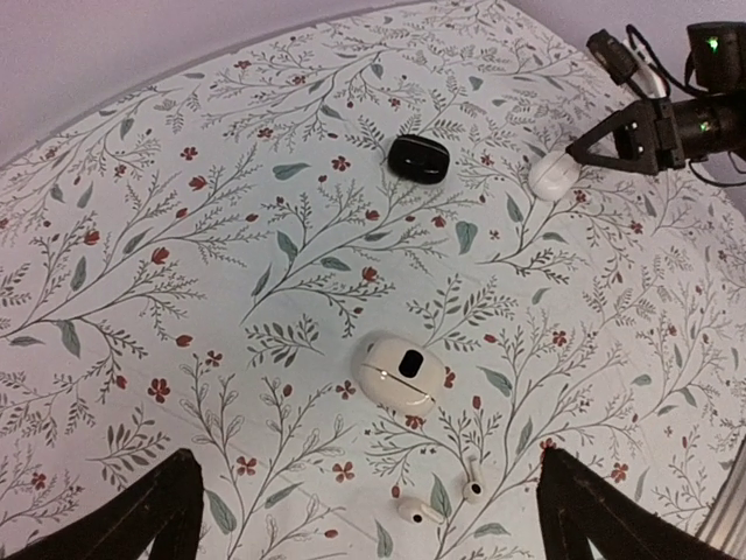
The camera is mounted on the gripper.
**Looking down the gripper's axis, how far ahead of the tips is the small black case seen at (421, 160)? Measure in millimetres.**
273 mm

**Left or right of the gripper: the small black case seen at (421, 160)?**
Right

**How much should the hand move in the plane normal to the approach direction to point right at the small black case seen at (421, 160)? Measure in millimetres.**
42 mm to the right, 34 mm up

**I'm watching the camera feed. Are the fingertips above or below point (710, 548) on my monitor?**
Above

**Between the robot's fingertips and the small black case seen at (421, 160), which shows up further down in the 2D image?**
The robot's fingertips

